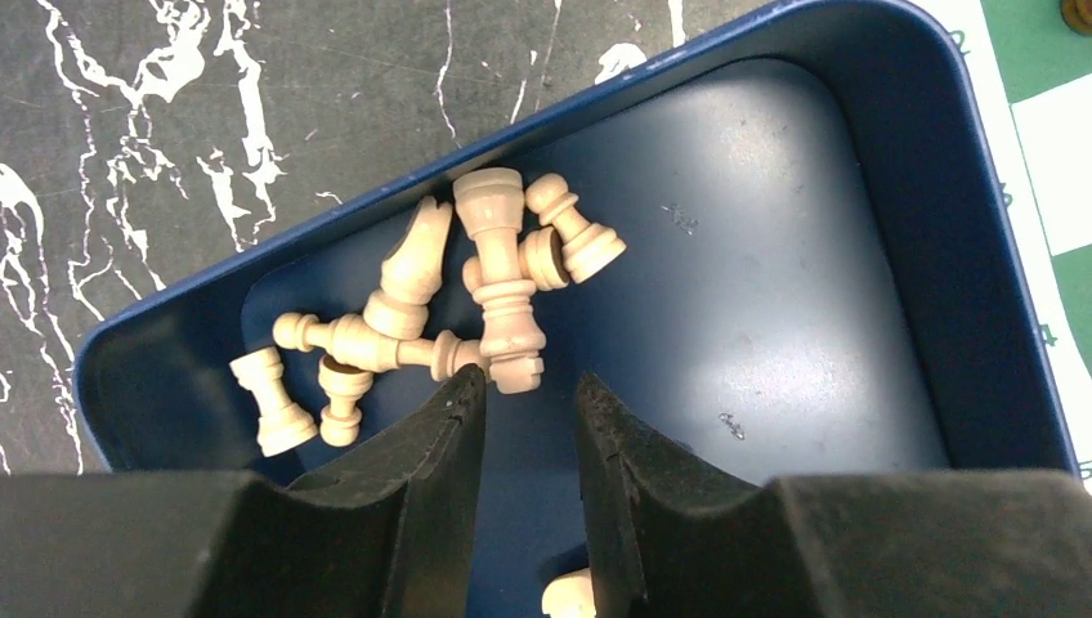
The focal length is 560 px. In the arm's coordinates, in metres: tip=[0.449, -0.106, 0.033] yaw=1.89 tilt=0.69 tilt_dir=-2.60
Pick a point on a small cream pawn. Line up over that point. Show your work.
Small cream pawn: pixel (593, 247)
Where the gripper would land: (527, 380)
Offset right in the image ≈ 0.017 m
Offset up in the image ≈ 0.035 m
Image right, in the arm's axes = (cos(yaw), sin(yaw)) = (cos(1.89), sin(1.89)) = (-0.314, 0.949)
Image up, in the arm's axes = (-sin(yaw), cos(yaw)) = (-0.949, -0.314)
Move = offset right × image right + offset up × image up = 0.017 × (-0.314, 0.949) + 0.035 × (-0.949, -0.314) = (-0.039, 0.005) m
Target = tip + move = (0.449, -0.106) + (-0.039, 0.005) = (0.410, -0.101) m
Distance to move = √((-0.039)² + 0.005²) = 0.039 m
Lined up before moving (within 0.02 m)? 0.039 ≥ 0.02, so no
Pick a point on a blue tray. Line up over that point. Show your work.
Blue tray: pixel (805, 325)
Where the gripper would land: (527, 380)
Offset right in the image ≈ 0.072 m
Offset up in the image ≈ 0.016 m
Image right, in the arm's axes = (cos(yaw), sin(yaw)) = (cos(1.89), sin(1.89)) = (-0.314, 0.949)
Image up, in the arm's axes = (-sin(yaw), cos(yaw)) = (-0.949, -0.314)
Move = offset right × image right + offset up × image up = 0.072 × (-0.314, 0.949) + 0.016 × (-0.949, -0.314) = (-0.038, 0.063) m
Target = tip + move = (0.449, -0.106) + (-0.038, 0.063) = (0.411, -0.043) m
Distance to move = √((-0.038)² + 0.063²) = 0.074 m
Lined up before moving (within 0.02 m)? 0.074 ≥ 0.02, so no
